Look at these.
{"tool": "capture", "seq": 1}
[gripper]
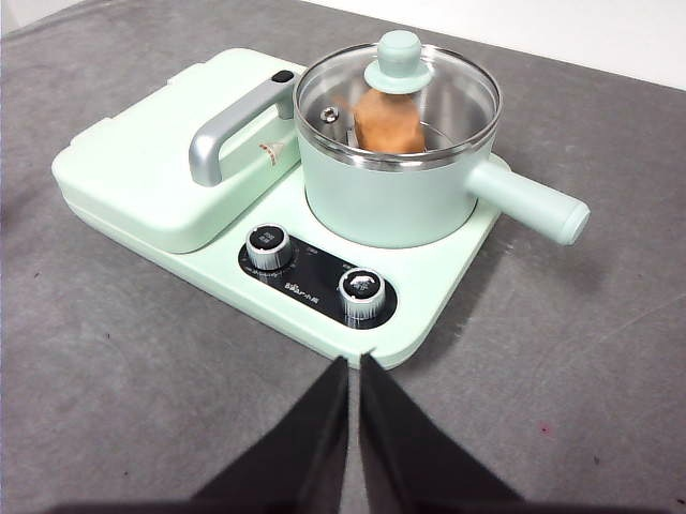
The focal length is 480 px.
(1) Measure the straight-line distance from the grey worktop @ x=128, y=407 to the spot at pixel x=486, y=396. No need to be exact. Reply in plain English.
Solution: The distance from the grey worktop @ x=128, y=407 to the spot at pixel x=486, y=396 is 27 cm.
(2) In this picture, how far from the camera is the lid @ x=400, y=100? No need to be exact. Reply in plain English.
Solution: From the viewpoint of this photo, the lid @ x=400, y=100 is 36 cm away.
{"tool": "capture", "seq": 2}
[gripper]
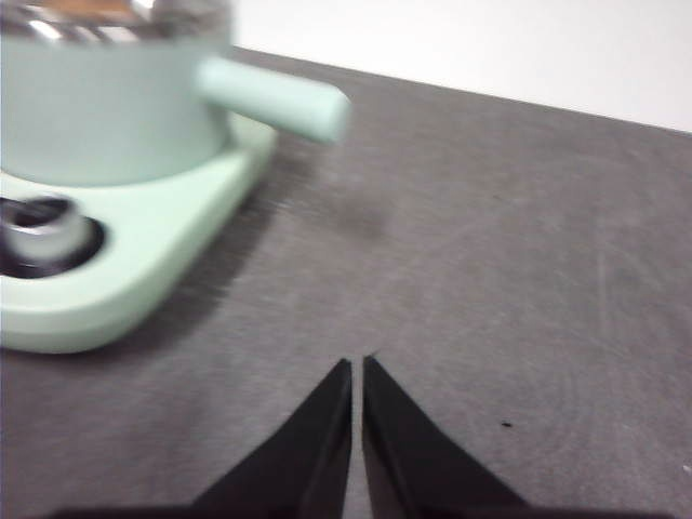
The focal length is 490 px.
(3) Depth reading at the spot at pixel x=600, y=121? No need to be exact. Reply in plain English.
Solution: The camera sees the spot at pixel x=600, y=121 at a depth of 65 cm.
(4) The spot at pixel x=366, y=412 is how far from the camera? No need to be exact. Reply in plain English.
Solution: The depth at the spot at pixel x=366, y=412 is 11 cm.
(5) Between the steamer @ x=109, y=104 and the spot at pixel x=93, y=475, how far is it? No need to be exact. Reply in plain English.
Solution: A straight line from the spot at pixel x=93, y=475 to the steamer @ x=109, y=104 would be 18 cm long.
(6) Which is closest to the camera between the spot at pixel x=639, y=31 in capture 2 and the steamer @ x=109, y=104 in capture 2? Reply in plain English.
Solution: Of the steamer @ x=109, y=104 in capture 2 and the spot at pixel x=639, y=31 in capture 2, the one nearer the lens is the steamer @ x=109, y=104 in capture 2.
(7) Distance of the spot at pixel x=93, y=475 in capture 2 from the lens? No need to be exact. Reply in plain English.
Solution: Seen from the camera, the spot at pixel x=93, y=475 in capture 2 lies at a depth of 20 cm.
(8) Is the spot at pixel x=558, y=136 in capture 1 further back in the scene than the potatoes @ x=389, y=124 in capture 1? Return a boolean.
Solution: true
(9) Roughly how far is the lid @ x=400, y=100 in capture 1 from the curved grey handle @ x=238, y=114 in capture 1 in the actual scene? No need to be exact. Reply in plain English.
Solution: A string stretched from the lid @ x=400, y=100 in capture 1 to the curved grey handle @ x=238, y=114 in capture 1 would measure 13 cm.
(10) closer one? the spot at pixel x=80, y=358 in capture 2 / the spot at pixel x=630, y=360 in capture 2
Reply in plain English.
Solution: In the depth comparison of the spot at pixel x=80, y=358 in capture 2 and the spot at pixel x=630, y=360 in capture 2, the closer one is the spot at pixel x=80, y=358 in capture 2.
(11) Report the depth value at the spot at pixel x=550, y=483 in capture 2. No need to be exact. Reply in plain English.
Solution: The depth of the spot at pixel x=550, y=483 in capture 2 is 23 cm.
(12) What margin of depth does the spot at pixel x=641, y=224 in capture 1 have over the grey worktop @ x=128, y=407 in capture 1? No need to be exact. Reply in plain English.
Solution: From the camera, the spot at pixel x=641, y=224 in capture 1 is more distant than the grey worktop @ x=128, y=407 in capture 1 by 11 cm.
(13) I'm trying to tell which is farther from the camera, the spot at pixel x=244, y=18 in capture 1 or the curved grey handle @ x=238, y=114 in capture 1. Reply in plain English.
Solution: Between the spot at pixel x=244, y=18 in capture 1 and the curved grey handle @ x=238, y=114 in capture 1, the one lying at greater depth is the spot at pixel x=244, y=18 in capture 1.
